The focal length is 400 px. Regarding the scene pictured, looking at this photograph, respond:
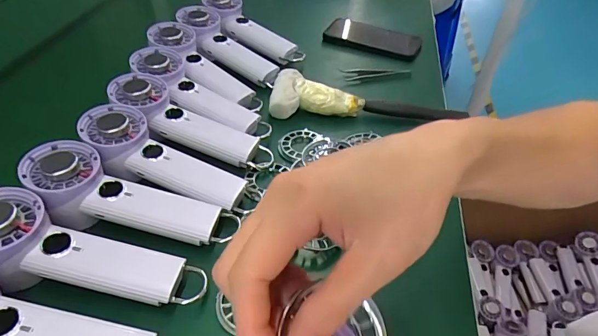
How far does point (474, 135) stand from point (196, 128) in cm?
32.0

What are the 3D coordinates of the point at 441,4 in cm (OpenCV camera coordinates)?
(64.3, -74.2, 180.4)

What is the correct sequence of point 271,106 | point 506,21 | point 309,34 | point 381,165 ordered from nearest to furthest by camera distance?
1. point 381,165
2. point 271,106
3. point 506,21
4. point 309,34

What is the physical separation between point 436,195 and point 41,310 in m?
0.279

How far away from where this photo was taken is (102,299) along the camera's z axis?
0.315 metres

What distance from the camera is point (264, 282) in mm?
162

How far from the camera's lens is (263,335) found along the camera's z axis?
0.541 ft

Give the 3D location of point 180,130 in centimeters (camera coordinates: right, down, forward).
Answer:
(-13.3, -4.2, 44.6)

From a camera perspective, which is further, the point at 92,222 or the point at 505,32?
the point at 505,32

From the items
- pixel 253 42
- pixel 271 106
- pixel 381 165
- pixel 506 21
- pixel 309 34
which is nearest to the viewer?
pixel 381 165

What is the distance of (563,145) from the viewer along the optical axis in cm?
29.8

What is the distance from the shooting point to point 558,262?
44.30 inches

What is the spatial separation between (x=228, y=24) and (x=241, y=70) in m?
0.096

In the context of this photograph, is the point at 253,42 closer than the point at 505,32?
Yes

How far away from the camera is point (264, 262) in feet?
0.531

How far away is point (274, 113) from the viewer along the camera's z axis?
0.514m

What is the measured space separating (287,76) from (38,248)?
1.137 ft

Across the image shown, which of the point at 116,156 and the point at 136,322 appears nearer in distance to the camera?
the point at 136,322

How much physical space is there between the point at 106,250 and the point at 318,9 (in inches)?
35.30

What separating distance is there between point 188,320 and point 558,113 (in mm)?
344

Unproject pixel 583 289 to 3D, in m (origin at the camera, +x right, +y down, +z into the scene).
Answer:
(0.741, 0.317, 1.038)

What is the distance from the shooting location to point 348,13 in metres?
1.088

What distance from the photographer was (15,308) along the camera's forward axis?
277mm
